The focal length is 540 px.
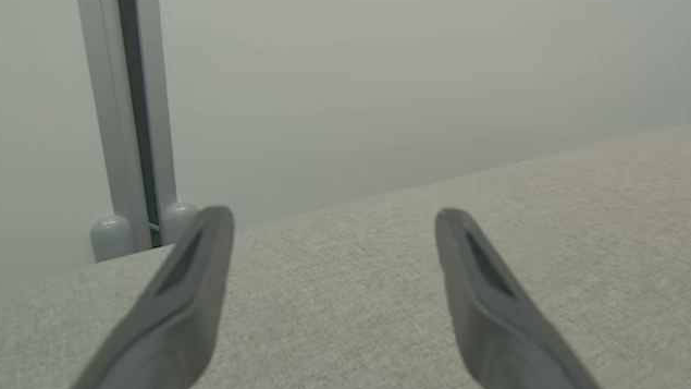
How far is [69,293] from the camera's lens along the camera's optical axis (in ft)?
0.799

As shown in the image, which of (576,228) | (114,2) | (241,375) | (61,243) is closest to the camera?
(241,375)

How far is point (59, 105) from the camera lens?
0.475m

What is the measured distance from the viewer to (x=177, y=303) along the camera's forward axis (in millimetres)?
74

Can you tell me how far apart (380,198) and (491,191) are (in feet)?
0.241

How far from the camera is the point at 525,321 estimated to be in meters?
0.077

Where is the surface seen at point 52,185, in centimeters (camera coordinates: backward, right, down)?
(-50.2, -27.7, -0.9)

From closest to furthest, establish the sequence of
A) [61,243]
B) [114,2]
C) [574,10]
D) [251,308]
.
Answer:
1. [251,308]
2. [114,2]
3. [61,243]
4. [574,10]

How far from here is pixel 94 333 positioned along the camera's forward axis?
0.702 feet

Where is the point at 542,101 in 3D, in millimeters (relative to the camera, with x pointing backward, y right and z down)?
(-751, 281, -133)

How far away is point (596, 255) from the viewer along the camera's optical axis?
25.8 centimetres

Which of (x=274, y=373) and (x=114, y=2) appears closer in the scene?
(x=274, y=373)

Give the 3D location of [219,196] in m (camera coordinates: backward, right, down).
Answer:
(-0.588, -0.139, 0.002)

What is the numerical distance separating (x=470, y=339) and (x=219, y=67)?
1.603 feet

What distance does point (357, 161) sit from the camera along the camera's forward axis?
0.651 meters

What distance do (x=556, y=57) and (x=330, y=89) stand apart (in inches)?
13.56

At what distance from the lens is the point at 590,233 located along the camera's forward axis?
27.9cm

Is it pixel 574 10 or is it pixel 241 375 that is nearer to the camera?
pixel 241 375

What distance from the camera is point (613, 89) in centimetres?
80.9

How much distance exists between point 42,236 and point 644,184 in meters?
0.523

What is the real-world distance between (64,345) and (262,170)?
40.1 cm

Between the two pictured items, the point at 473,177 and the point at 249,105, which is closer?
the point at 473,177

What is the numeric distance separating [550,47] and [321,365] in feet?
2.126
